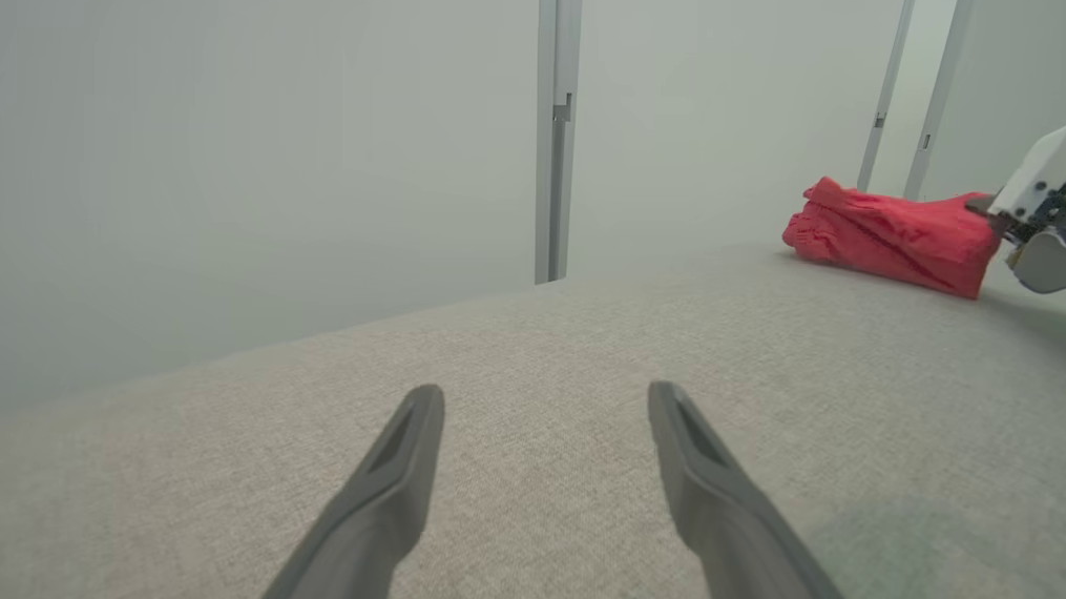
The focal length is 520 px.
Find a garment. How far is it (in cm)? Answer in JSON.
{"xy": [885, 235], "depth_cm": 40.5}
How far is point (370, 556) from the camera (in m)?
0.067
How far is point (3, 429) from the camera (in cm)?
20.2
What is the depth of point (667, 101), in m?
0.790
